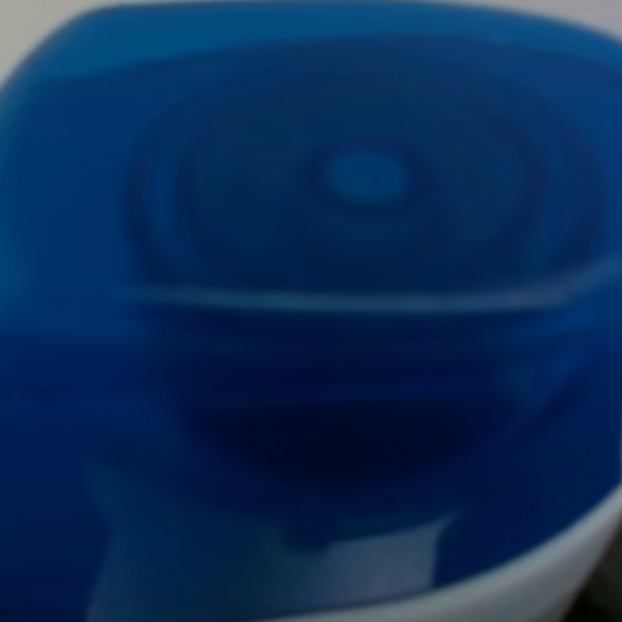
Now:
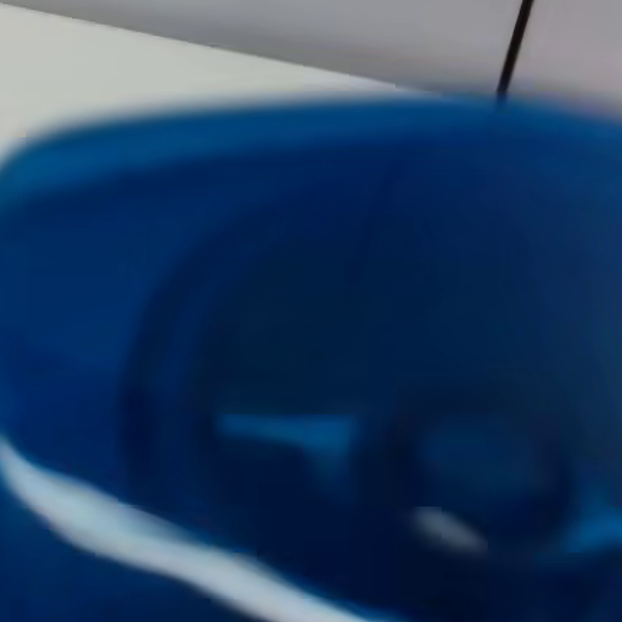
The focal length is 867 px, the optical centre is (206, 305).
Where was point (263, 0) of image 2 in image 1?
out of view
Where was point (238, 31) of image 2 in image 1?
out of view
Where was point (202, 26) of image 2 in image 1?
out of view
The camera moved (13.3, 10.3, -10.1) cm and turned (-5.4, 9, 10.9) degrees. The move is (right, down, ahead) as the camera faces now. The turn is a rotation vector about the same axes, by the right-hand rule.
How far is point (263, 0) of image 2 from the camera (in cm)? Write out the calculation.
Match in image 1: out of view, so can't triangulate
Estimated depth: about 32.2 cm
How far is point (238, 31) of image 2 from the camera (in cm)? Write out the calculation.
Match in image 1: out of view, so can't triangulate
Estimated depth: about 33.4 cm
